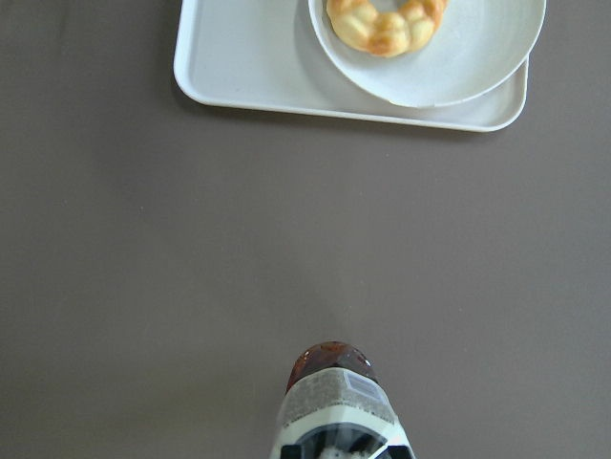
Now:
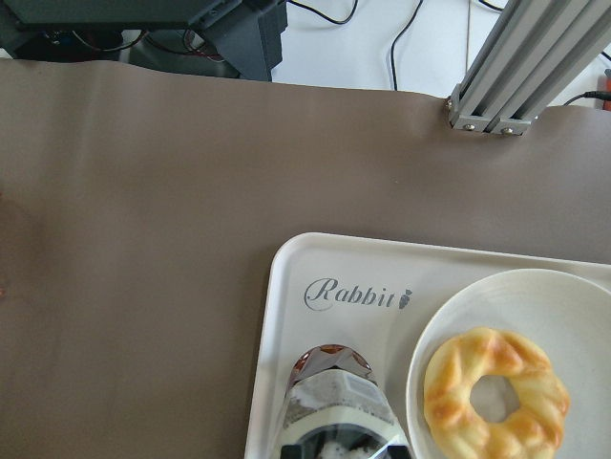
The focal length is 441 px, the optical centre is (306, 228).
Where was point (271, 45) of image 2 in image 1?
out of view
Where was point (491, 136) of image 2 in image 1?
out of view
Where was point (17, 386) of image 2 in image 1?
out of view
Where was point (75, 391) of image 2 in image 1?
[31, 19]
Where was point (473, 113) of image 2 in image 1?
out of view
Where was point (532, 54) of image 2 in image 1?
out of view
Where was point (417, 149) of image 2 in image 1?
out of view
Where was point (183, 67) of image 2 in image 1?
out of view
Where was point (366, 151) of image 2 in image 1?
out of view
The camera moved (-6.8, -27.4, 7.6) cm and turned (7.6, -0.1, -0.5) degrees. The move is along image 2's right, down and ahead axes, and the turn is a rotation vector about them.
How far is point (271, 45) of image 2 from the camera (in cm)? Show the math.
In image 1: out of view, so can't triangulate
Estimated depth ≈ 47.5 cm
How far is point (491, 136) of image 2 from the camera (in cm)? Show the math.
In image 1: out of view, so can't triangulate
Estimated depth ≈ 39.0 cm
